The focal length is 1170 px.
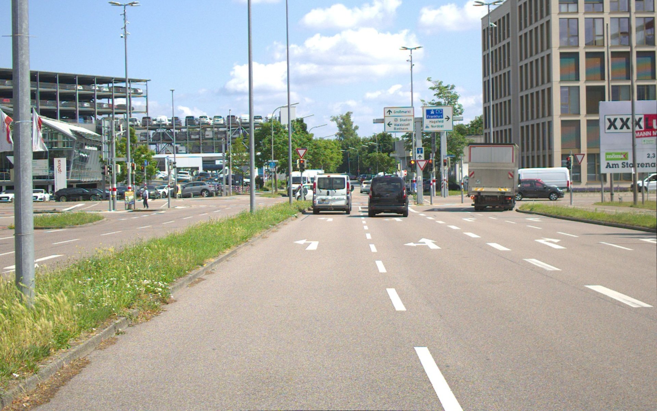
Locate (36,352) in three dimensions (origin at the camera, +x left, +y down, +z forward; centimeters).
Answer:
(221, 115, 895)

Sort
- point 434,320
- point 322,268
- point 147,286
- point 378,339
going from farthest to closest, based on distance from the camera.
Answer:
point 322,268 > point 147,286 > point 434,320 > point 378,339

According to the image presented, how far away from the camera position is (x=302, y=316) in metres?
13.4

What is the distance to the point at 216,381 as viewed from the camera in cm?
912

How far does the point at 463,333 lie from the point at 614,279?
6.94 meters

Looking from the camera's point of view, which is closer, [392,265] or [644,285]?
[644,285]

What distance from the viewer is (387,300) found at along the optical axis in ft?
49.7

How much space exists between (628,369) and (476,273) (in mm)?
9837

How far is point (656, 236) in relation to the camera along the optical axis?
32326 millimetres

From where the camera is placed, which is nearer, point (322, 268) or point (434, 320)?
point (434, 320)

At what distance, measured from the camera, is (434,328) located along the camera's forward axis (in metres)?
12.3

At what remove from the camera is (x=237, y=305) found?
1461 centimetres

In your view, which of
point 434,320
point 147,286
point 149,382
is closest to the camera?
point 149,382

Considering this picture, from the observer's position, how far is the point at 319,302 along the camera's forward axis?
49.1 feet

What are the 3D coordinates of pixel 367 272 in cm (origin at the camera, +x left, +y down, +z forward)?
(-70, 120, 1993)

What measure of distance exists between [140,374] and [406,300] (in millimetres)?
6427

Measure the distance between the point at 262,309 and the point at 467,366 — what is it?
4847mm

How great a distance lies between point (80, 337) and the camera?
10312 mm

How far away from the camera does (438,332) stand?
11917 millimetres

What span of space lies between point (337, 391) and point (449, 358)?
194 centimetres

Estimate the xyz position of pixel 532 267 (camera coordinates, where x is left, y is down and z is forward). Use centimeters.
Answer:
(-369, 117, 2097)

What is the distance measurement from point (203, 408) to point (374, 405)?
3.82 feet

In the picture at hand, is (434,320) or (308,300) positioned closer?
(434,320)
